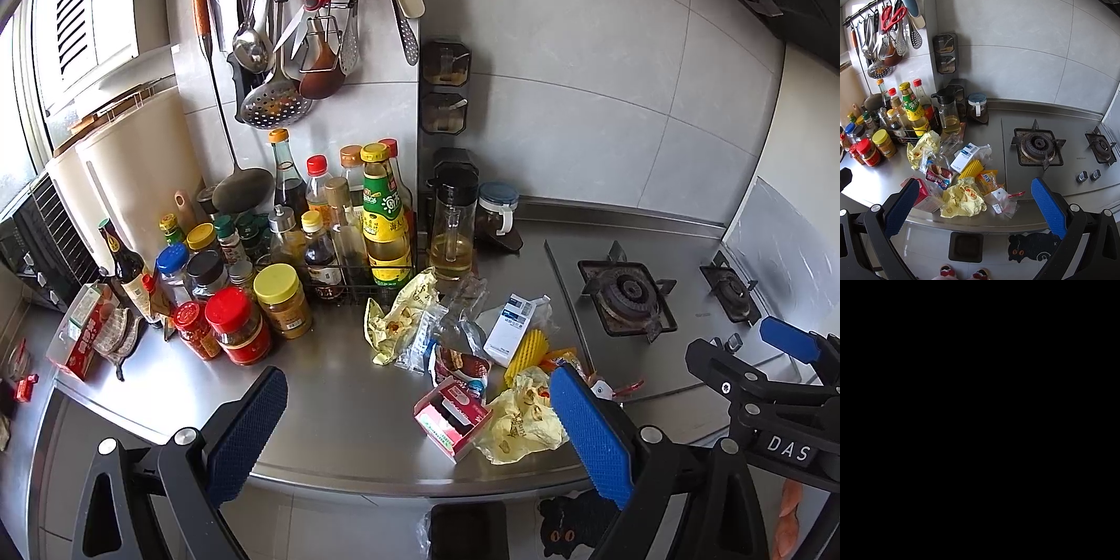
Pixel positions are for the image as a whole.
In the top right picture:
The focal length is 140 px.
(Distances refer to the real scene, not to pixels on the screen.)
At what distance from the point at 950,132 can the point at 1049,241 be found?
123.2 cm

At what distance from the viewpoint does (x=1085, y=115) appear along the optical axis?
2.277 feet

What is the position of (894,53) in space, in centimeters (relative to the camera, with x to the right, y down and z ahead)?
(-30.0, -31.2, 34.9)

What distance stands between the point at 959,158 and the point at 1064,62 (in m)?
0.66

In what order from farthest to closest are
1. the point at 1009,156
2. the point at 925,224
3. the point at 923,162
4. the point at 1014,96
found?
the point at 1014,96 → the point at 1009,156 → the point at 923,162 → the point at 925,224

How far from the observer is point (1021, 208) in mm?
383

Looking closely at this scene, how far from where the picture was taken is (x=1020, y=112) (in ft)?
2.33

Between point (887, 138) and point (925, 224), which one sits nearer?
point (925, 224)

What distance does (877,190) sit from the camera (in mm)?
399

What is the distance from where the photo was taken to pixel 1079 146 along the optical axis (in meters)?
0.54

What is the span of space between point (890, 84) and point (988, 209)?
0.65 meters

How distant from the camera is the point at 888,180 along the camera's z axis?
43.2 cm

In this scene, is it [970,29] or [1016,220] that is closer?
[1016,220]

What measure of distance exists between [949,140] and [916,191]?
1.331 feet

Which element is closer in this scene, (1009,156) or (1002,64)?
(1009,156)

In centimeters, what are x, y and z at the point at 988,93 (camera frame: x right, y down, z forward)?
(4.4, -24.1, 68.5)

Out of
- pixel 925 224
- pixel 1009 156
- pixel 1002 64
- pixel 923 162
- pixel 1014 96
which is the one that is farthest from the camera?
pixel 1014 96

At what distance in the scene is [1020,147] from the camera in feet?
1.76

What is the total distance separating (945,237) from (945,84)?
3.751 feet

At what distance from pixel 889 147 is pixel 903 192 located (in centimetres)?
51.1

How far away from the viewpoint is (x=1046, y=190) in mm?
88

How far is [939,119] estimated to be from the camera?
606mm

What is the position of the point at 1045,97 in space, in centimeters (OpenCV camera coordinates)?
(36.1, -23.4, 67.0)
